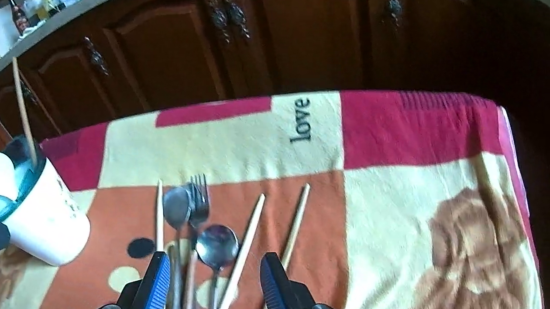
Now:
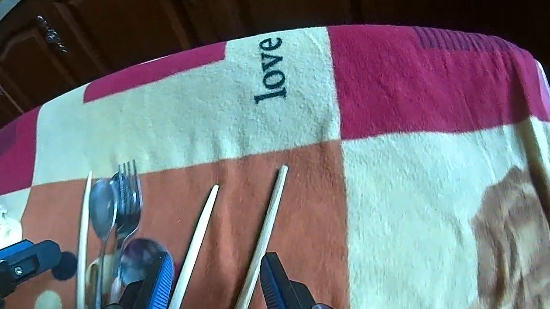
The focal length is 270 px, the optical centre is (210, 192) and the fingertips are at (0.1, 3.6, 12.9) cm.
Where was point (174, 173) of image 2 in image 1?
[232, 185]
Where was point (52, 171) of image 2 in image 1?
[120, 177]
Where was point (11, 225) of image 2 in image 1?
[81, 215]
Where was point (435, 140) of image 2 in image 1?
[406, 170]
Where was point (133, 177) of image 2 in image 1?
[203, 186]
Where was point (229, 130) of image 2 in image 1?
[272, 159]
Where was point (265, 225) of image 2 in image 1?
[295, 220]
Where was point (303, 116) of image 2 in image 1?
[320, 153]
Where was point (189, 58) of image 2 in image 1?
[244, 106]
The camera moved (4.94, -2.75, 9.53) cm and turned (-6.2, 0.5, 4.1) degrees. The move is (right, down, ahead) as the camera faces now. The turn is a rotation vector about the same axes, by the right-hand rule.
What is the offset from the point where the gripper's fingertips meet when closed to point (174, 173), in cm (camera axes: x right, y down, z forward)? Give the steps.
In image 1: (232, 185)
Lens distortion: small
Corrected for the turn = (232, 185) rotated by (6.2, -0.5, -4.1) degrees = (228, 154)
Shift in x = 228 - 174 = 54 px
Pixels from centre = 228 - 210 = 18 px
Depth = (focal length × move right - pixels from centre × move ahead) / shift = (270 × 4.94 - 18 × 9.53) / 54 = (1333.8 - 171.54) / 54 = 1162.26 / 54 = 21.5 cm
Right of the camera = (x - centre x) × depth / focal length = (174 - 210) × 21.5 / 270 = -2.9 cm
Down from the camera = (y - centre y) × depth / focal length = (173 - 192) × 21.5 / 270 = -1.5 cm
Offset = (right, down, depth) - fingertips = (-2.9, -1.5, 21.5) - (0.1, 3.6, 12.9) = (-3.0, -5.1, 8.6) cm
Between the fingers? no
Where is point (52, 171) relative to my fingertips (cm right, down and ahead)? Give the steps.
In image 1: (120, 177)
Lens distortion: too large to triangulate
Estimated depth ≈ 27.5 cm
Right of the camera ≈ -18.5 cm
Down from the camera ≈ -2.5 cm
Offset = (right, down, depth) - fingertips = (-18.5, -2.5, 27.5) - (0.1, 3.6, 12.9) = (-18.6, -6.1, 14.6) cm
Between the fingers? no
